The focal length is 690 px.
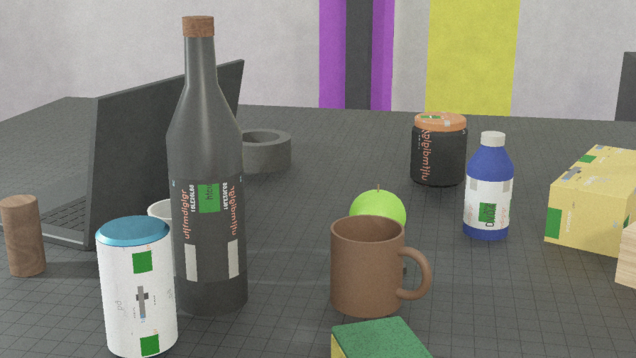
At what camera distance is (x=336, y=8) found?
2332 millimetres

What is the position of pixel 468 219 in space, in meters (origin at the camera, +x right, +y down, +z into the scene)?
(0.198, 0.054, 0.911)

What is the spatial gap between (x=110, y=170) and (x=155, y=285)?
27.3 centimetres

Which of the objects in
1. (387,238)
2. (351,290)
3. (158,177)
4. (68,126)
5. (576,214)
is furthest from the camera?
(68,126)

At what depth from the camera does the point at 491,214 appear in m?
0.890

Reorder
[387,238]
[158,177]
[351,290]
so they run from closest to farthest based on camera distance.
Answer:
[351,290] < [387,238] < [158,177]

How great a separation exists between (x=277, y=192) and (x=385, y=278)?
1.329 feet

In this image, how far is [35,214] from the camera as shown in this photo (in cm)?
79.1

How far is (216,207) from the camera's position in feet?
2.234

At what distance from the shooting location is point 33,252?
2.615 feet

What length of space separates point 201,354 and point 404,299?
0.705 feet

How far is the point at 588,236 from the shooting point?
34.02 inches

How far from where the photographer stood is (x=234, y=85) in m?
1.054

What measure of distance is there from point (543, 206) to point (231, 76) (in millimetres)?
503

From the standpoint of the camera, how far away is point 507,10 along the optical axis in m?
2.515

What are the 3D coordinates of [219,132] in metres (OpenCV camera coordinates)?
(-0.095, -0.045, 0.664)

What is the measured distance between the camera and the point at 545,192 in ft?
3.529

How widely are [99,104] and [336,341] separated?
0.391 m

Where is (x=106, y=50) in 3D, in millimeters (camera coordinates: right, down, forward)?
(-860, -523, 2798)

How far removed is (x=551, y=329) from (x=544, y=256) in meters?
0.176

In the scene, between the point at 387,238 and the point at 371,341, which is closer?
the point at 371,341

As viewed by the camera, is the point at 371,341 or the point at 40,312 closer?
the point at 371,341
